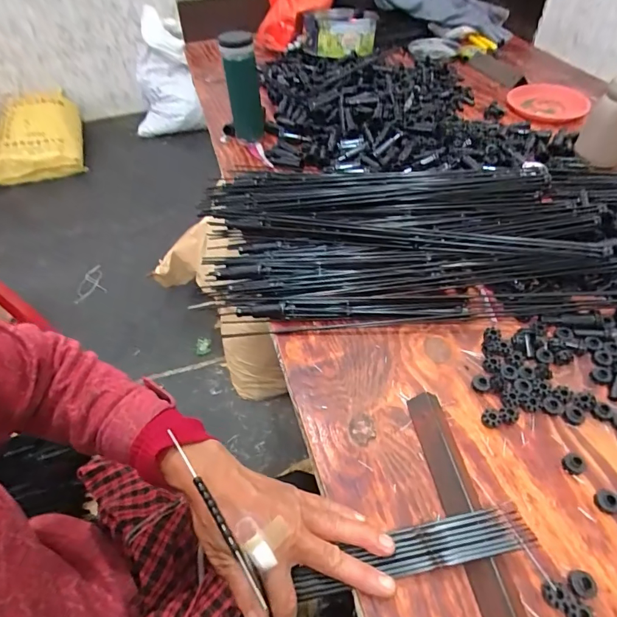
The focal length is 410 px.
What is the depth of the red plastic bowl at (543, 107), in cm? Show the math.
Edges: (506, 98), (590, 109)
Real size ≈ 18.3 cm
Size in the image = √((590 - 506)² + (109 - 98)²) = 85 px
Depth = focal length · real size / size in the image = 410 · 18.3 / 85 = 88.3 cm
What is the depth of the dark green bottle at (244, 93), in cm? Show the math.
Edges: (233, 30), (250, 142)
Real size ≈ 21.1 cm
Size in the image = √((250 - 233)² + (142 - 30)²) = 113 px
Depth = focal length · real size / size in the image = 410 · 21.1 / 113 = 76.6 cm
